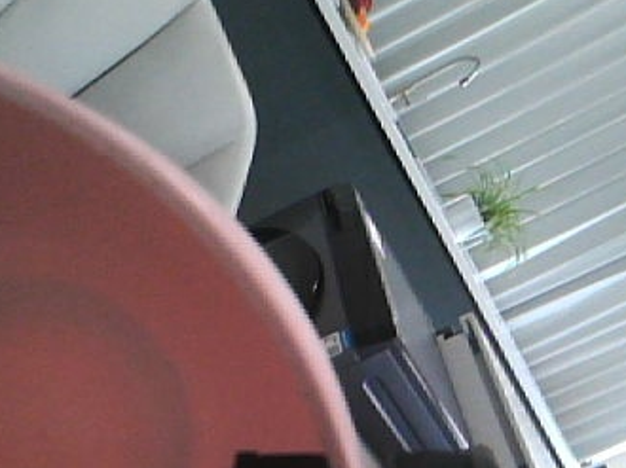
Checking: how far is point [416, 42] from my camera right now? I need it in m. Digits only. 3.916
What's the camera's distance to point [251, 406]? I need it in m. Digits only. 0.144
Is the camera closer to point [226, 234] than to point [359, 239]? Yes or no? Yes.
How far is point [19, 467] from where the picture was taken? I need it in m. Digits only. 0.165
Could you estimate how far point [147, 412] is from the camera? I need it in m. Digits only. 0.158
Depth reading at point [397, 412]? I need it in m. Digits only. 1.864
